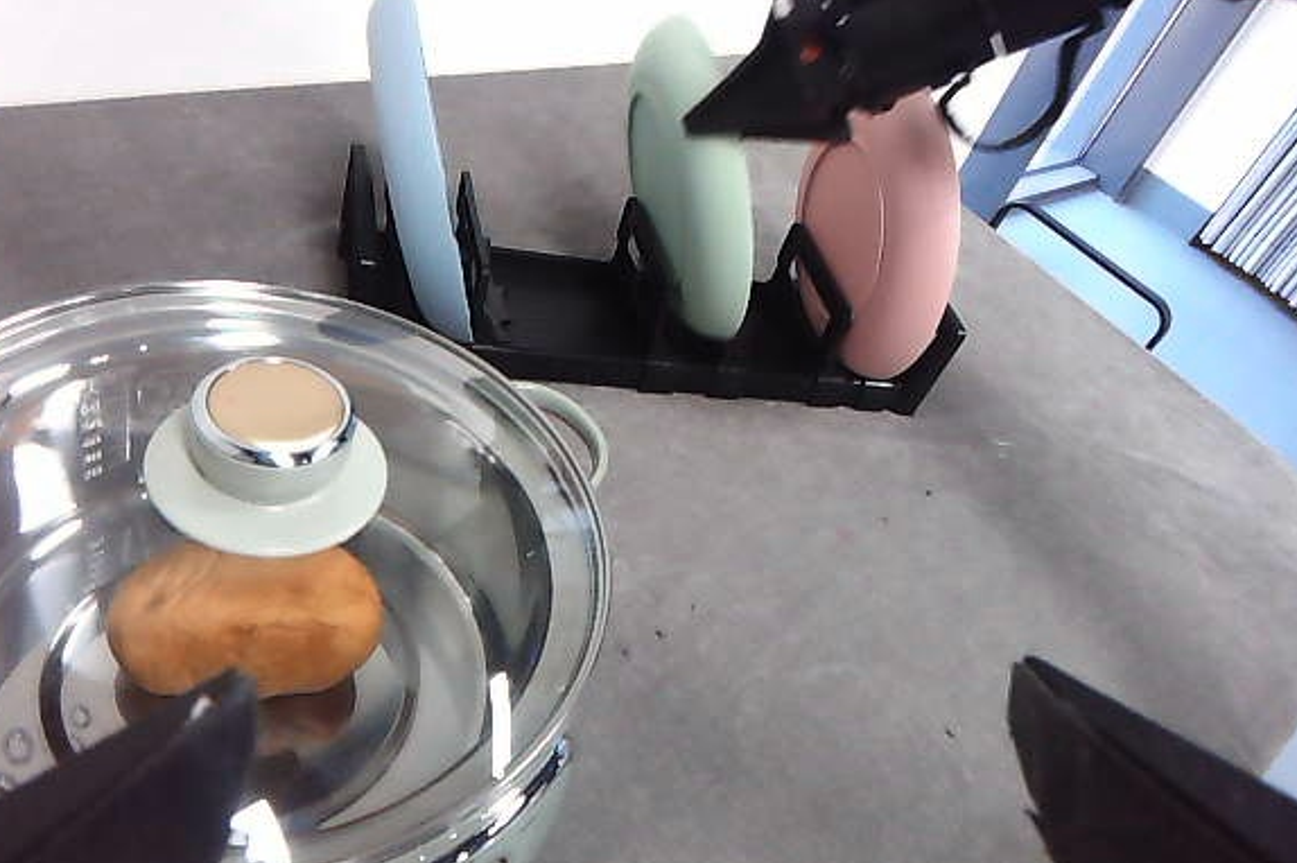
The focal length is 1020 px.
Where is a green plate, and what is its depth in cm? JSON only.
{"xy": [692, 179], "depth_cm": 56.4}
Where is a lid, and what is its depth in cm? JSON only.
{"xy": [28, 432], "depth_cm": 35.5}
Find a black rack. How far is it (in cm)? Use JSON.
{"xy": [556, 319], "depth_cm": 68.7}
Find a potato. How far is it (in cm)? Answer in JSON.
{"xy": [199, 613], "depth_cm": 35.9}
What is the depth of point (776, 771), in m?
0.50
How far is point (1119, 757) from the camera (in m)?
0.09
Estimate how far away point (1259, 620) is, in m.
0.71
